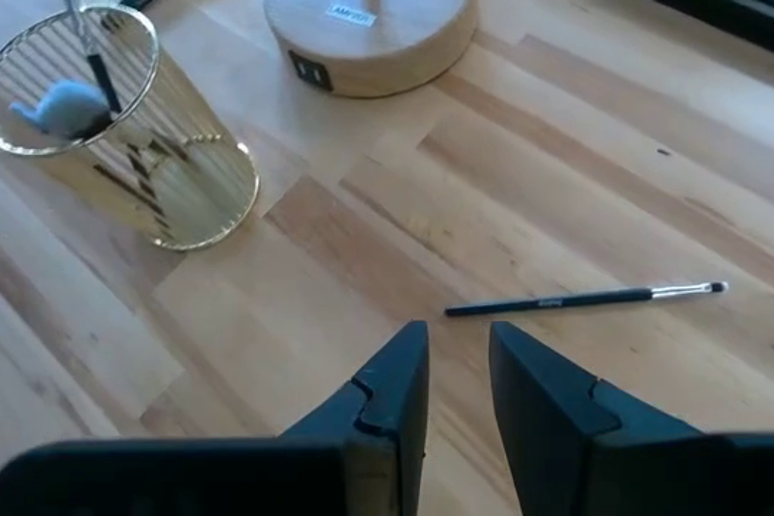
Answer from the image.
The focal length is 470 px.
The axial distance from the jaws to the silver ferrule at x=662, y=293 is 5 in.
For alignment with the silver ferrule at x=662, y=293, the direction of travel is right.
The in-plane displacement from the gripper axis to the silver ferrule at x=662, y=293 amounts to 5 in to the right and 2 in down.
